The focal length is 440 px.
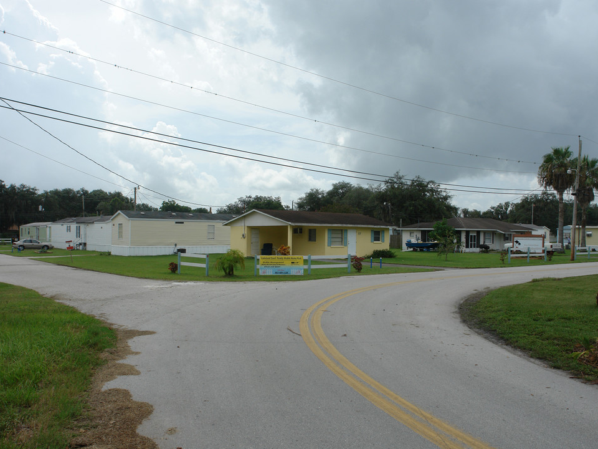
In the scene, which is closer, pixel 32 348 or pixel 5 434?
pixel 5 434

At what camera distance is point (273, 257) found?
71.2 ft

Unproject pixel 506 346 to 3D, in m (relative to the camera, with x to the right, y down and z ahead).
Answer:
(3.92, 2.30, 8.24)

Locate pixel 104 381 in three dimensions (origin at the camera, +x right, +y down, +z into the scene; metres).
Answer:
(-2.54, 2.06, 5.77)

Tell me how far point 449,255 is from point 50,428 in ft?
142

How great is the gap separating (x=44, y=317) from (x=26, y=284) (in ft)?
32.9

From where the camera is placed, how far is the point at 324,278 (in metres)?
21.0

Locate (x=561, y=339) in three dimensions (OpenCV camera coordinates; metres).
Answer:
(4.87, 2.13, 8.09)

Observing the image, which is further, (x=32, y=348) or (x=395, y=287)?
(x=395, y=287)

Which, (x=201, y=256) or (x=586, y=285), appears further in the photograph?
(x=201, y=256)

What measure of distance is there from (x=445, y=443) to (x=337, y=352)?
10.9ft

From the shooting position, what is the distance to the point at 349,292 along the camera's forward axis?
594 inches

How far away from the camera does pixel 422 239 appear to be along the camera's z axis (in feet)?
189

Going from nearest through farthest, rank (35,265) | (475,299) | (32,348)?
1. (32,348)
2. (475,299)
3. (35,265)

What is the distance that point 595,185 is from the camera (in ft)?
156

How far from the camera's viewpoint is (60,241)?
176ft

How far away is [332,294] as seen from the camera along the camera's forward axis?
14.6m

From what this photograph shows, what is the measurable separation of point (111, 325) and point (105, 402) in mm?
4950

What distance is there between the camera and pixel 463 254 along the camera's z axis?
46.2 m

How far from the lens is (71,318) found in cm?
920

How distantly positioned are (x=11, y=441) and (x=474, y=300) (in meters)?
12.8

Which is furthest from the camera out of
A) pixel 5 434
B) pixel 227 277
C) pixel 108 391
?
pixel 227 277

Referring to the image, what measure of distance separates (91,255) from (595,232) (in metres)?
61.7
